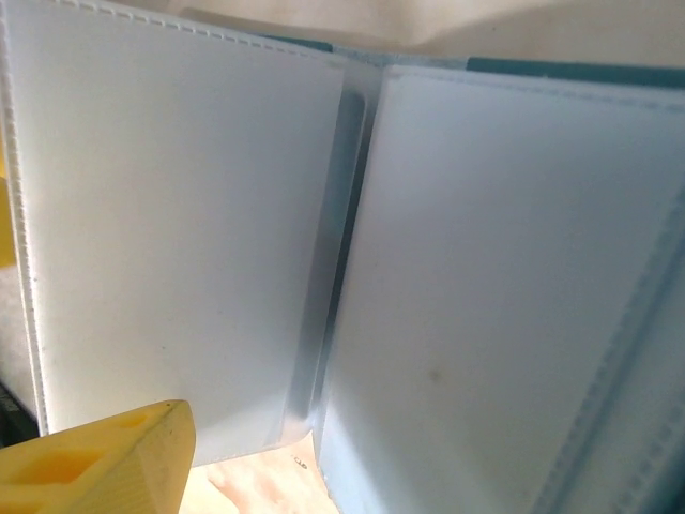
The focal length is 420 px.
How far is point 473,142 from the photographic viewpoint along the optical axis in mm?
71

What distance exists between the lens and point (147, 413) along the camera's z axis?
0.269 ft

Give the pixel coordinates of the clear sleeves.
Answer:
(193, 214)

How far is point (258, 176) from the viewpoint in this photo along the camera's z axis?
8.3cm

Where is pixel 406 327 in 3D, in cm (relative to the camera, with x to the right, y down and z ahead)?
(1.3, 1.3, 8.6)

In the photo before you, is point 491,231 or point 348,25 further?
point 348,25

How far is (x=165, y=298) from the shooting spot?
82mm

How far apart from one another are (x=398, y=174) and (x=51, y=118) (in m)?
0.059

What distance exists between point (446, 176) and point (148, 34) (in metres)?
0.054

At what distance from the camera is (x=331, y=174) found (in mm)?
91

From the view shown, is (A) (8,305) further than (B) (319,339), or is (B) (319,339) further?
(A) (8,305)

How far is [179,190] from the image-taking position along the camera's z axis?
0.076 metres

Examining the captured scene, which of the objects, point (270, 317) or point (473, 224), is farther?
point (270, 317)

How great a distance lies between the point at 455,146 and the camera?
74mm

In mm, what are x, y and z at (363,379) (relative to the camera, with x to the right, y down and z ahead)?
(5, 28, 98)

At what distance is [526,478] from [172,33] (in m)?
0.093

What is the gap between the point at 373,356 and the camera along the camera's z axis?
0.095m

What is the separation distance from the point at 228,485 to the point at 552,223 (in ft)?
0.533
